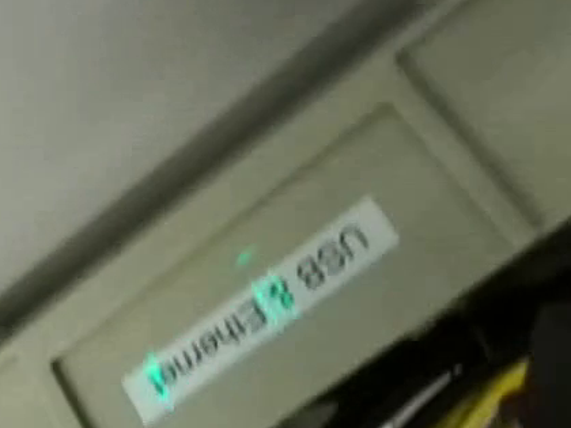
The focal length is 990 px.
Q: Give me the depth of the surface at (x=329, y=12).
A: 11.4 inches.
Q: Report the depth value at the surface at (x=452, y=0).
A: 10.2 inches.
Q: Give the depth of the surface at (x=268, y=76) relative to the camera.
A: 11.6 inches.
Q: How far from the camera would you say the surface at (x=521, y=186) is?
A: 9.4 inches.
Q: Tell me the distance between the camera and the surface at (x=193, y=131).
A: 11.5 inches.
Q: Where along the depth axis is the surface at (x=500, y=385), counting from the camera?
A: 10.2 inches.
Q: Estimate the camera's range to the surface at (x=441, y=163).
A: 9.6 inches.
